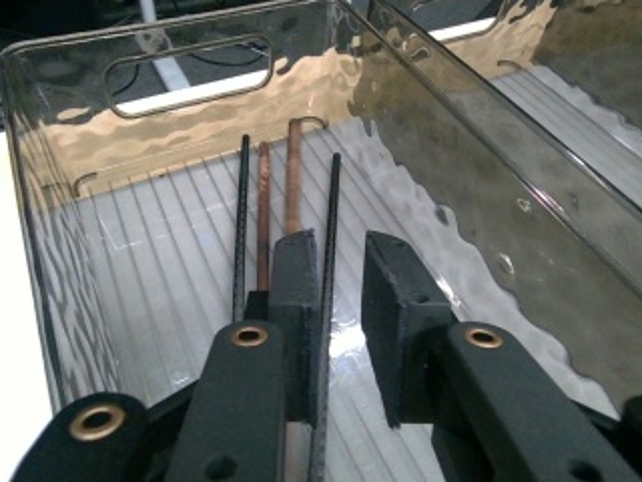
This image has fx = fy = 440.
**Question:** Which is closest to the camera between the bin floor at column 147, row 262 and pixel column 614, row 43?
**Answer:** The bin floor at column 147, row 262

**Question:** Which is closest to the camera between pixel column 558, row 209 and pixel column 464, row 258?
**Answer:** Pixel column 558, row 209

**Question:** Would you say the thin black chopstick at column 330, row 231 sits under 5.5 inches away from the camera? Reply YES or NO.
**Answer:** NO

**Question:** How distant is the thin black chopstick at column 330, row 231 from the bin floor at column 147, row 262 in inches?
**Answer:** About 3.5 inches

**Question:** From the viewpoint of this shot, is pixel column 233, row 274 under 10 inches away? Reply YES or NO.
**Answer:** YES

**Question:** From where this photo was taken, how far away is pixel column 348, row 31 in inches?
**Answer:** About 8.6 inches

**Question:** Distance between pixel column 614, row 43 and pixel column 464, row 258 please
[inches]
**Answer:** About 7.9 inches

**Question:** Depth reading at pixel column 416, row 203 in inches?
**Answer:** About 8.4 inches

